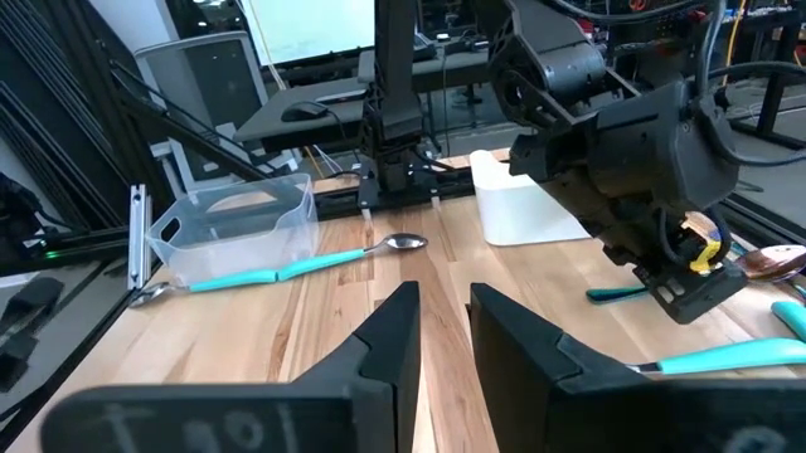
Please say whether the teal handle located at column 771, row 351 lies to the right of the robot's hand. Yep.
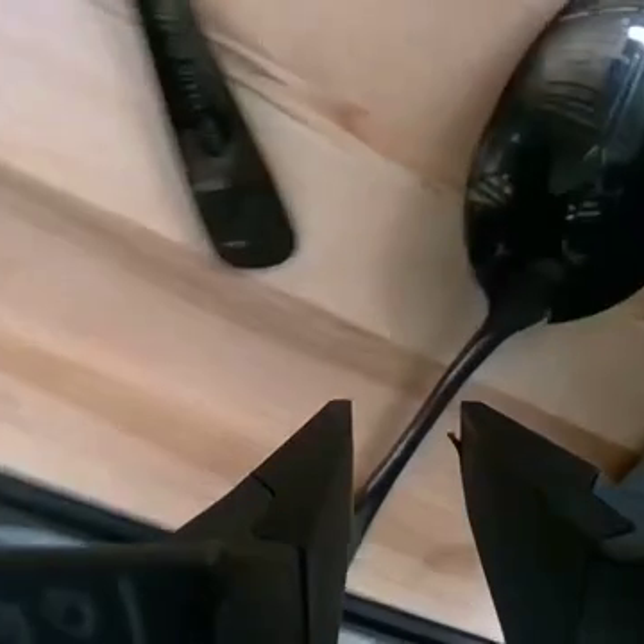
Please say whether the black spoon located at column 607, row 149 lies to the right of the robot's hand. Yep.
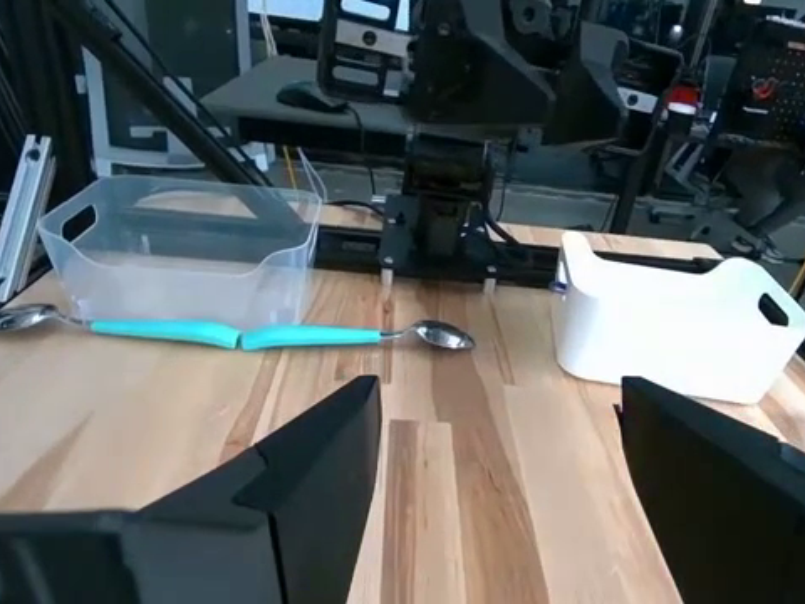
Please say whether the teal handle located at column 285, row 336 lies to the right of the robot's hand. Nope.
